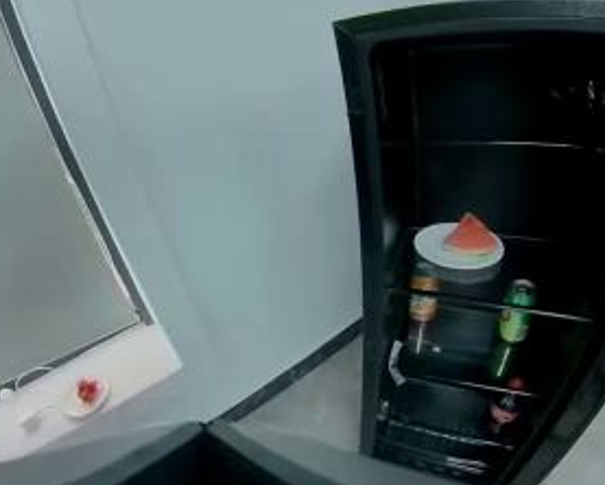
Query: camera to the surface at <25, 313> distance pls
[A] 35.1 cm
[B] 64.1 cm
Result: [B]
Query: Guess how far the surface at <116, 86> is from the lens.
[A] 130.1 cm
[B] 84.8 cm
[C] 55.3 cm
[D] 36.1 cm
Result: [C]
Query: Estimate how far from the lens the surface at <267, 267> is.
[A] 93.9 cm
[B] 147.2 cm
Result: [A]
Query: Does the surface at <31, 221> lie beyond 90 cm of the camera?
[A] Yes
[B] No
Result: [B]
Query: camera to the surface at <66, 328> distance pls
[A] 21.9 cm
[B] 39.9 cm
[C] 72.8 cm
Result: [C]
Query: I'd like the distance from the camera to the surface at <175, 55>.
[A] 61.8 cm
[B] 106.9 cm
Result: [A]
